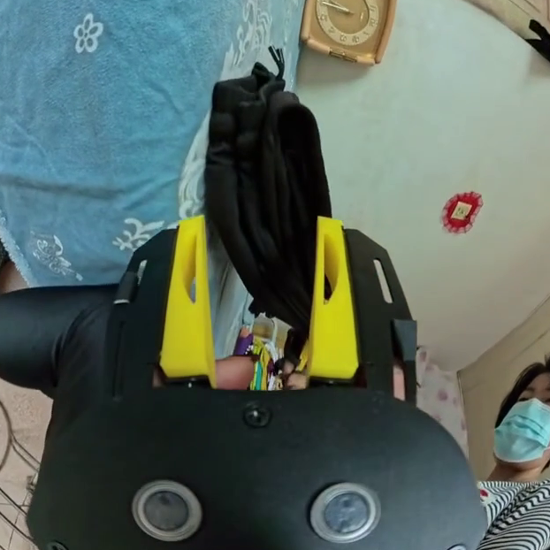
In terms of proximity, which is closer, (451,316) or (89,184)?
(89,184)

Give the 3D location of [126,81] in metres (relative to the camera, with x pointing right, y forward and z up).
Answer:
(-0.092, 0.103, 0.115)

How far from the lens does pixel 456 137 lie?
99.8 cm

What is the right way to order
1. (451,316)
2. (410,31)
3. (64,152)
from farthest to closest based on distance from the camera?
(451,316) > (410,31) > (64,152)

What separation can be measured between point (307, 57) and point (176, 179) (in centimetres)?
113.5

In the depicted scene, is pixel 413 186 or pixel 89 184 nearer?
pixel 89 184

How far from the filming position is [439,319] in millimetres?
2128

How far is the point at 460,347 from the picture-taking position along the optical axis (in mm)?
2510

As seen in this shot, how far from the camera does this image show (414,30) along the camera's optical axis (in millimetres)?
653

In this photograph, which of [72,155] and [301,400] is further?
[72,155]

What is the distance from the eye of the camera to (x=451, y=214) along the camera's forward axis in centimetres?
134.0

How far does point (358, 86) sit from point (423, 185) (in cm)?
67.6

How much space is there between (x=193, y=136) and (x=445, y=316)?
261.2cm

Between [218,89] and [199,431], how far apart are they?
0.219 meters

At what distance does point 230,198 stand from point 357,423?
0.185 meters

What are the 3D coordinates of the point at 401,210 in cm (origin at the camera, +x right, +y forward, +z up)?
(77.7, 137.9, 36.3)

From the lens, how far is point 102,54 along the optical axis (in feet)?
0.275

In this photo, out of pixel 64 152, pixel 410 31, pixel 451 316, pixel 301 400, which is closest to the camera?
pixel 301 400

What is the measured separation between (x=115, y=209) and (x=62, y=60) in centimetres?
12.6

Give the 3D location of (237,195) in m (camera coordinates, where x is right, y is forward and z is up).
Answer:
(-0.032, 0.202, 0.067)

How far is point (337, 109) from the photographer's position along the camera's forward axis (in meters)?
1.011

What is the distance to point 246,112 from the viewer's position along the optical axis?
0.166 metres

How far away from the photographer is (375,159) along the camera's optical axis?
1175 mm
